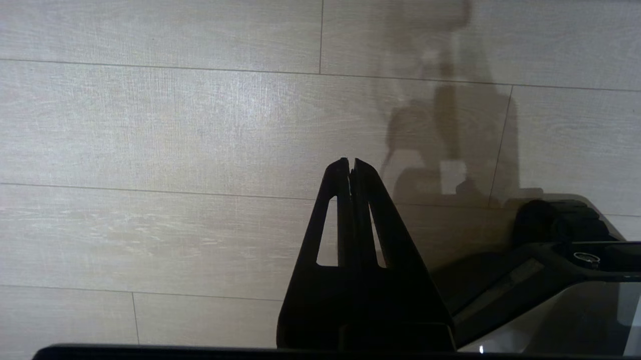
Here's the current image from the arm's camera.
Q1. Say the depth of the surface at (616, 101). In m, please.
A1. 0.485 m

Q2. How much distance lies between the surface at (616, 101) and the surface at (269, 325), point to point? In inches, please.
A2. 26.4 in

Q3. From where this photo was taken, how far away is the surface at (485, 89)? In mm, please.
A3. 484 mm

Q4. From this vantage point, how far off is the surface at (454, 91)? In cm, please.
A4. 48.6 cm

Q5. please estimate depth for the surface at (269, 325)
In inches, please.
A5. 23.8 in

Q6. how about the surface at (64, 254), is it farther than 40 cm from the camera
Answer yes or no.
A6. yes

